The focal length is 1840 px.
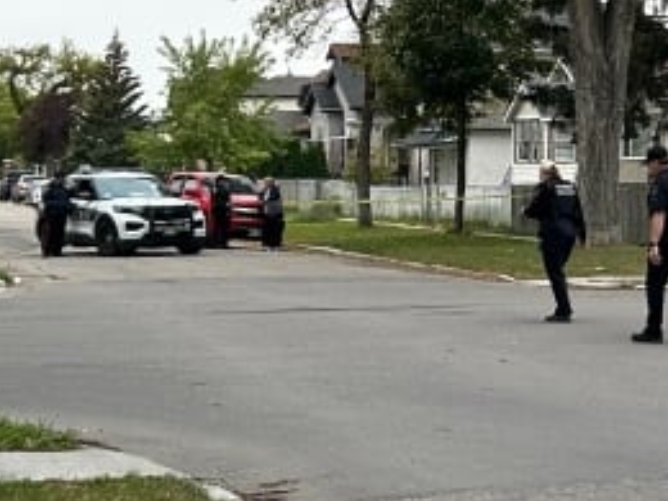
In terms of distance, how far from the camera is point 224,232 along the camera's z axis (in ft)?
140

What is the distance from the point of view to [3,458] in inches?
419

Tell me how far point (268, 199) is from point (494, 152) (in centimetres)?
3260

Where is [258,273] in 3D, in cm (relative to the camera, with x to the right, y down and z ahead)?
(-124, 39, 3111)

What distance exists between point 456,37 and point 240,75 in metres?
35.5

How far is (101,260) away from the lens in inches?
1428

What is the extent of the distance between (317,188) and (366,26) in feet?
84.8

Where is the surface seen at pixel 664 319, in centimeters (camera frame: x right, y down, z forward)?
(362, 76, 2003)

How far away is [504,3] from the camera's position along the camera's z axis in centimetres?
4128

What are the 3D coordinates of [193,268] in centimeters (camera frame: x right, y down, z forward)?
(-240, 32, 3274)

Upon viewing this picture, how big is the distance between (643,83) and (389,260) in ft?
30.5

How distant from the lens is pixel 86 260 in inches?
1440

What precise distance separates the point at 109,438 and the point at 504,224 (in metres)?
36.4

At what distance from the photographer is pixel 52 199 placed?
1536 inches

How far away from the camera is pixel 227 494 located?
9591 mm

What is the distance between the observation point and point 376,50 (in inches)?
1873

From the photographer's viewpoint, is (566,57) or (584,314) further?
(566,57)

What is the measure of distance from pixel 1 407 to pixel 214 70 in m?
64.0

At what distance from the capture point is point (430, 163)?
7773cm
